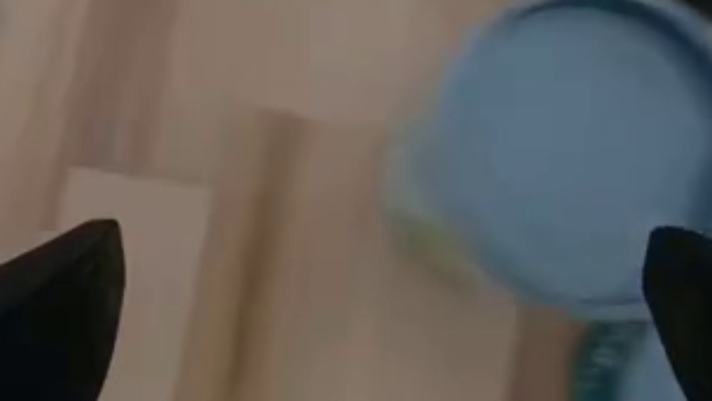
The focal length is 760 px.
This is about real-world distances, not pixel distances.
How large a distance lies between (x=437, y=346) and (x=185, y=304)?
2.88 inches

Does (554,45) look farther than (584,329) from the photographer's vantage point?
No

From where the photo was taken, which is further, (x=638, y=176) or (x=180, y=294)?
(x=180, y=294)

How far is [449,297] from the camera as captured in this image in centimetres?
22.4

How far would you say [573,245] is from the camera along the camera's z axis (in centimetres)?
14.7

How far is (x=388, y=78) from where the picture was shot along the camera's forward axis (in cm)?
22.5

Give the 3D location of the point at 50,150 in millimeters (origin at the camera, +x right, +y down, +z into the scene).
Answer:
(-88, -15, 215)

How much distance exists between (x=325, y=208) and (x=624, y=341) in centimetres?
8.9

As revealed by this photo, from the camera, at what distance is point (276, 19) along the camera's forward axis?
8.78 inches

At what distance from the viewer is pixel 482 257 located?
141 mm

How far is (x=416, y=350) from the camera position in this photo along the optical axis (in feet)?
0.73

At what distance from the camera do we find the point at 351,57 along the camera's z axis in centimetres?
22.5

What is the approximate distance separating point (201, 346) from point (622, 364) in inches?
4.47

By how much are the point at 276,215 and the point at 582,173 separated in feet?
0.32

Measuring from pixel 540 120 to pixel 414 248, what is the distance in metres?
0.08

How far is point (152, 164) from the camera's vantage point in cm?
21.8

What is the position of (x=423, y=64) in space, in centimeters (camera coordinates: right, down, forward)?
(2.0, -4.1, 22.6)

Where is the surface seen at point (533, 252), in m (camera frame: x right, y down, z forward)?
(0.033, 0.010, 0.145)

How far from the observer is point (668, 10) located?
0.477 feet

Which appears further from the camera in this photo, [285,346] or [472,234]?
[285,346]

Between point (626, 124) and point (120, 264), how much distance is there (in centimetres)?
10.1
